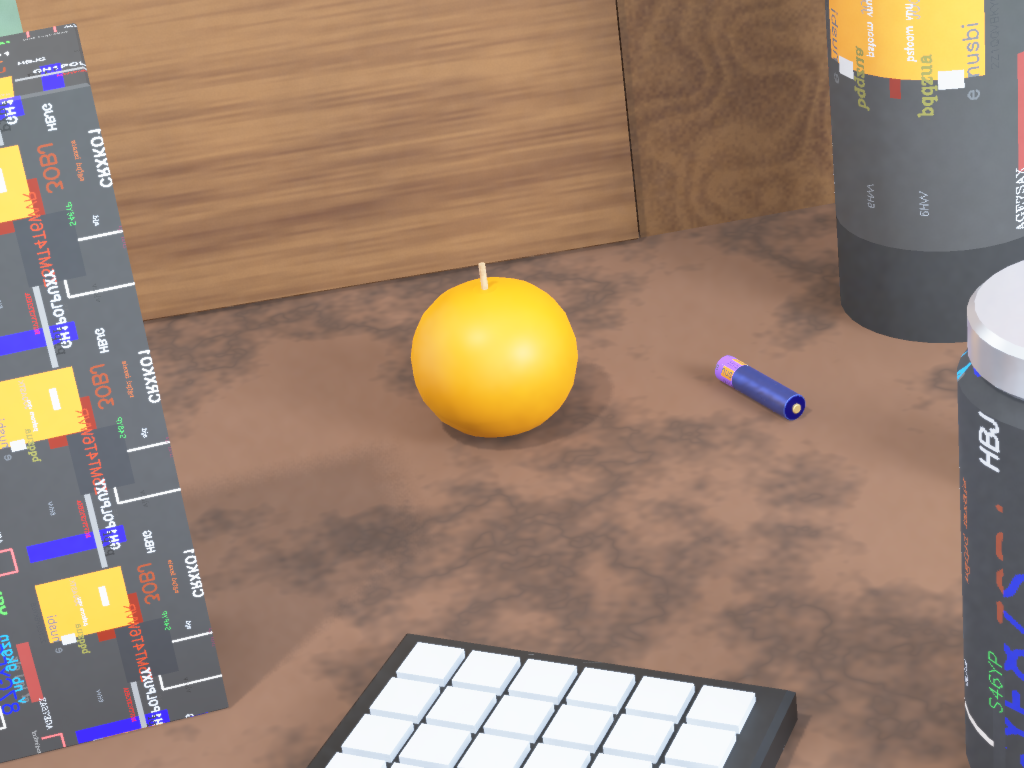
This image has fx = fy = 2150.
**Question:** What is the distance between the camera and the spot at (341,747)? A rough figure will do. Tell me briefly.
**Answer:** Roughly 25 inches from the viewpoint.

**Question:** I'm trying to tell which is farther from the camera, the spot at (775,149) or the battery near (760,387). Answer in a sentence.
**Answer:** The spot at (775,149) is the farther one.

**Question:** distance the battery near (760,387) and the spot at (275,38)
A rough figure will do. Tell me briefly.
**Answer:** About 10 inches.

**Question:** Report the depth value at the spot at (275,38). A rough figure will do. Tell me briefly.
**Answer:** About 35 inches.

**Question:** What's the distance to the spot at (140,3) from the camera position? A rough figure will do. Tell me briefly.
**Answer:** Estimated at 35 inches.

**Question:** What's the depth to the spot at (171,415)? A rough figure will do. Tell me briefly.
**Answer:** Around 34 inches.

